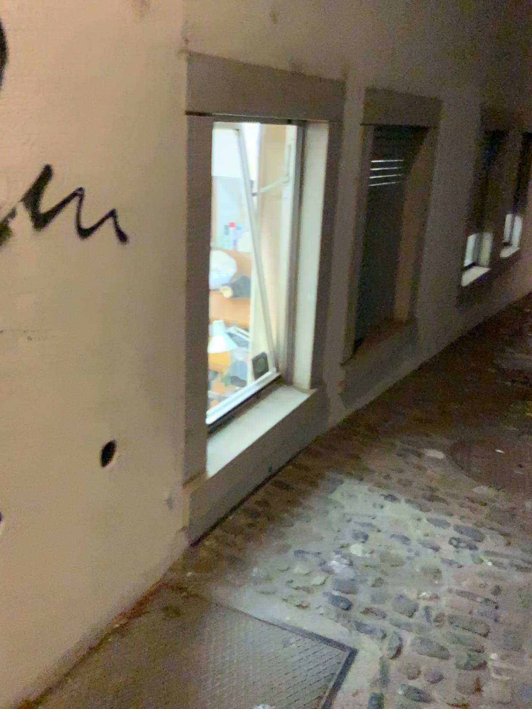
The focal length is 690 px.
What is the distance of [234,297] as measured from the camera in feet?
10.5

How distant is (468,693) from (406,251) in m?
2.98

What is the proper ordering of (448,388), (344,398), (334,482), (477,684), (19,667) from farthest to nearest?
(448,388), (344,398), (334,482), (477,684), (19,667)

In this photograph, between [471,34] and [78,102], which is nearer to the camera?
[78,102]

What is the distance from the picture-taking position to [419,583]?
232 centimetres

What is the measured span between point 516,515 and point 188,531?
1.40m

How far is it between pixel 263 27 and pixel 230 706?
198cm

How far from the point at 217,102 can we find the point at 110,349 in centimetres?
82

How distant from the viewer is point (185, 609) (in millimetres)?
2064

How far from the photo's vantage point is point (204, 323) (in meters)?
2.26

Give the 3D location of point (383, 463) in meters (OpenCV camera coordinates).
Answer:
(0.55, 0.51, 3.24)

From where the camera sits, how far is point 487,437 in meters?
3.71

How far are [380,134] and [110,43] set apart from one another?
238cm

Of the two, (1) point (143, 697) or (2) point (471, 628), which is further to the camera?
(2) point (471, 628)

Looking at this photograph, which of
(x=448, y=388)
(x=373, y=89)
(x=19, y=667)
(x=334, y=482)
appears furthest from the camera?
(x=448, y=388)

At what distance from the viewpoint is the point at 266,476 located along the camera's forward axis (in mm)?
2940

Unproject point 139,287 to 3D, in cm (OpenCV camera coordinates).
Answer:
(-34, -18, 189)

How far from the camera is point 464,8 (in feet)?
14.1

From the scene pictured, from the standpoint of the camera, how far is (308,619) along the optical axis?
2077mm

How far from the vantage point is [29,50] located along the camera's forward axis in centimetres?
137

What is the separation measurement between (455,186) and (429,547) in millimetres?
2927

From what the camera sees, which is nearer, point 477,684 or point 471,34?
point 477,684

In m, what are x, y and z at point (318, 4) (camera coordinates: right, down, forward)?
(0.20, -1.30, 2.57)
